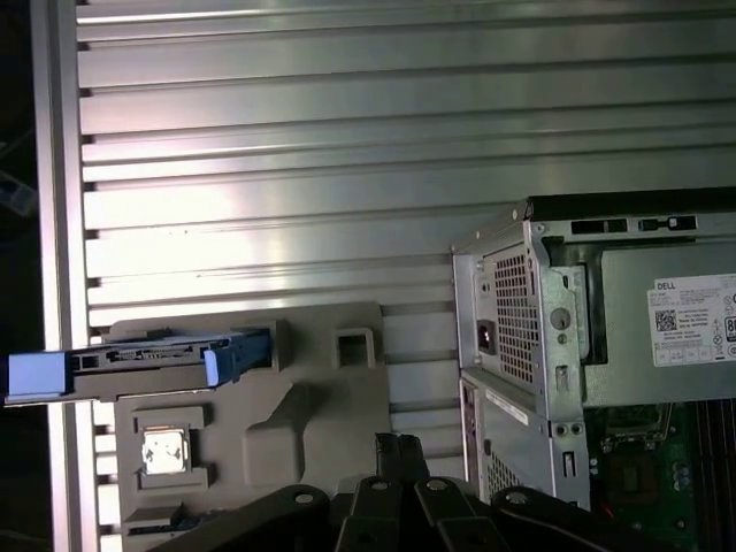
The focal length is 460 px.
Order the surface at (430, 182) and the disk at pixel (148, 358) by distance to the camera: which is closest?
the disk at pixel (148, 358)
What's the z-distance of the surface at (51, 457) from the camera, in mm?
362 mm
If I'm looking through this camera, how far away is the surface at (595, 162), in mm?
387 mm
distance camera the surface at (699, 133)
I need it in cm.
39.1 cm
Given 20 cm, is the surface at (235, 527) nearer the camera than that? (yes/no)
yes
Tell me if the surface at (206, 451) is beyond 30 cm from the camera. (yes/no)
yes
